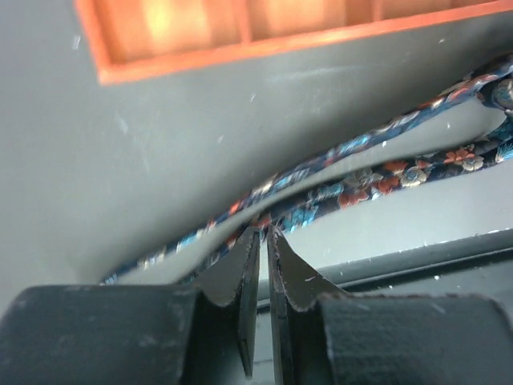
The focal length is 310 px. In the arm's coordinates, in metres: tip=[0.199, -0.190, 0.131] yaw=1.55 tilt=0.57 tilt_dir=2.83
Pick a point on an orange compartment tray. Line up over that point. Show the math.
Orange compartment tray: pixel (141, 39)
Spot straight below the gripper: (238, 169)
Error right in the image ≈ -0.065 m
Error up in the image ≈ 0.099 m
Image right, in the arm's axes = (cos(yaw), sin(yaw)) = (cos(1.55), sin(1.55)) = (0.021, 1.000)
Image up, in the arm's axes = (-sin(yaw), cos(yaw)) = (-1.000, 0.021)
Move = error right × image right + error up × image up = -0.065 × (0.021, 1.000) + 0.099 × (-1.000, 0.021) = (-0.100, -0.063) m
Target = tip + move = (0.199, -0.190) + (-0.100, -0.063) = (0.099, -0.253) m
Distance to move = √((-0.100)² + (-0.063)²) = 0.118 m
Lined up before moving (within 0.02 m)? 0.118 ≥ 0.02, so no
